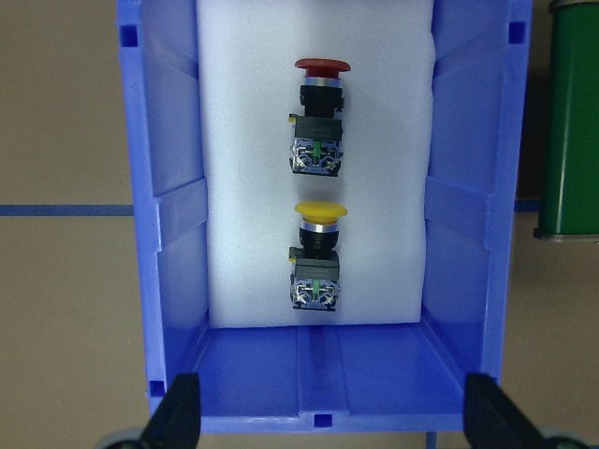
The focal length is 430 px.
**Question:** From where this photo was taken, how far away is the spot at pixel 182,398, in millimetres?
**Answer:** Roughly 127 millimetres.

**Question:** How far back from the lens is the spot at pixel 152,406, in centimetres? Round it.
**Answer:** Looks like 25 centimetres.

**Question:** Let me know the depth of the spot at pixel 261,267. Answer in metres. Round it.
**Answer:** It's about 0.34 metres away.

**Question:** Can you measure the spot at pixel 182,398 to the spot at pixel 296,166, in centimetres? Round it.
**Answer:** approx 20 centimetres

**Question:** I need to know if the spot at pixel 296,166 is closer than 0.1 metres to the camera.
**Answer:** No.

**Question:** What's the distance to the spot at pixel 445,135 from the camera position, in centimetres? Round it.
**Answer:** Roughly 29 centimetres.

